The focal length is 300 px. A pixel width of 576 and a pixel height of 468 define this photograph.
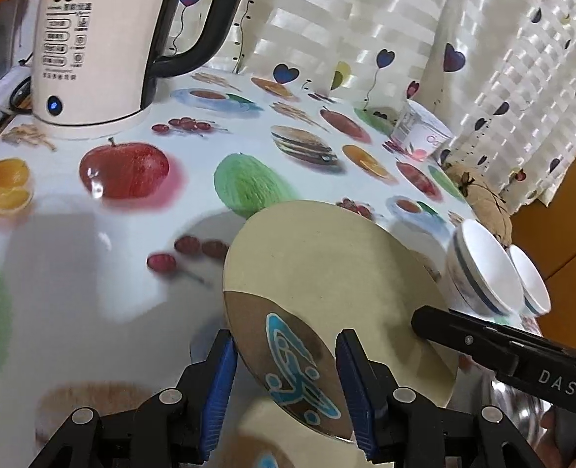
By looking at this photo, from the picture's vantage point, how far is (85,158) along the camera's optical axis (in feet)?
0.73

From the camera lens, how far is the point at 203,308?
0.607 ft

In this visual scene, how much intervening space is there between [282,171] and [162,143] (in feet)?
0.42

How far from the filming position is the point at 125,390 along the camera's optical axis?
0.13 meters

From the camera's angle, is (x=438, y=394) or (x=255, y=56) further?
(x=255, y=56)

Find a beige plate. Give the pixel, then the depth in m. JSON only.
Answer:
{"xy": [325, 286], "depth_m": 0.162}

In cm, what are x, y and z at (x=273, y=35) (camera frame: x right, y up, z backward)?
(-2.2, 33.2, -42.4)

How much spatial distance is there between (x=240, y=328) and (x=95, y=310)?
103mm

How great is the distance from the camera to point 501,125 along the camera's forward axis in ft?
2.48

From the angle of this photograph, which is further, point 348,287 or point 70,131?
point 70,131

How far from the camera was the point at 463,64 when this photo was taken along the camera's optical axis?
481 mm

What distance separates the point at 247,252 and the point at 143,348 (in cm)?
8.5

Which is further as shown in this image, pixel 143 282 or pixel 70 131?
pixel 70 131

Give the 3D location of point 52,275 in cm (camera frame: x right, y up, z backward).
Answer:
(-15.2, -2.3, -15.0)

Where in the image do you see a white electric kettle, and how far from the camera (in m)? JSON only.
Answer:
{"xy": [98, 34], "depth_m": 0.172}

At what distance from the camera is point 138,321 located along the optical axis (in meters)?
0.16

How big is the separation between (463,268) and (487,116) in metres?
0.64

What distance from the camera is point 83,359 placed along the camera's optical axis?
0.429 ft

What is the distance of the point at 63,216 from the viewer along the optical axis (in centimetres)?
17.9

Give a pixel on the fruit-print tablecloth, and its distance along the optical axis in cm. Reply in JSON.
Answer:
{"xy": [54, 252], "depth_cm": 16.0}
